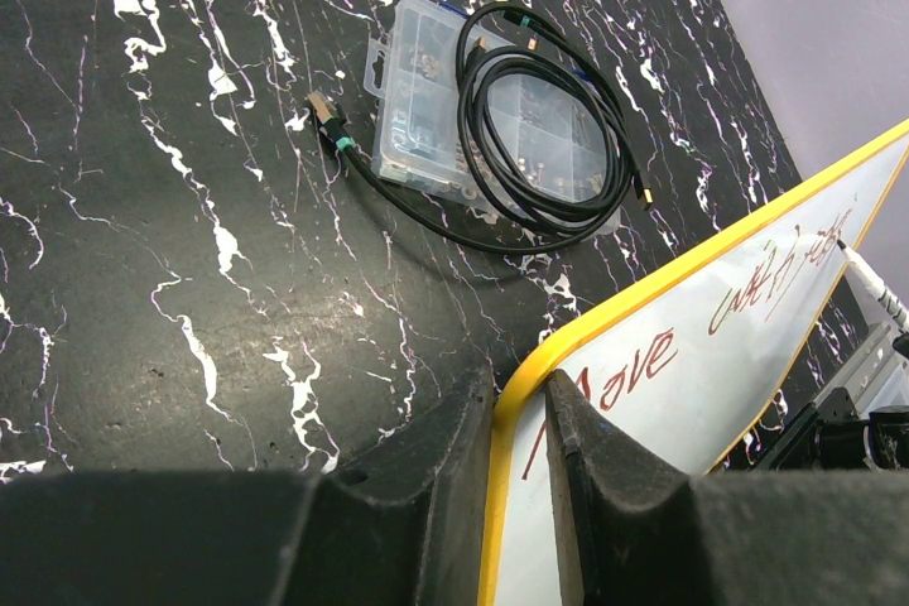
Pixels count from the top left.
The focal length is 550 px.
Question: Relative to the gripper, is the marker at column 867, row 277 on the right or the left in this photo?
Answer: right

Question: is the whiteboard at column 678, row 354 sitting to the right of the fingers? Return a boolean.
Answer: true

Question: Using the whiteboard at column 678, row 354 as the baseline, is the marker at column 867, row 277 closer to the camera or farther from it?
Answer: farther

